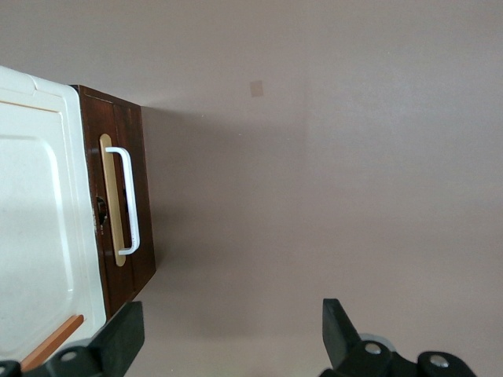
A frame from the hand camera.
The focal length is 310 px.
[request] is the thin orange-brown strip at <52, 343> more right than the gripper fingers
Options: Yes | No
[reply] No
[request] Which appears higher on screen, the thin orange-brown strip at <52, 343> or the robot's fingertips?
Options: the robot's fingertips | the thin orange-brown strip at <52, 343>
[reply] the robot's fingertips
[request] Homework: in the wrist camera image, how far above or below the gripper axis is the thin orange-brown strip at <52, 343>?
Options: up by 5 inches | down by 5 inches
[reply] down by 5 inches
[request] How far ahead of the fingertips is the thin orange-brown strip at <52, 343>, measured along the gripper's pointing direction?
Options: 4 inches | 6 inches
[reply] 6 inches
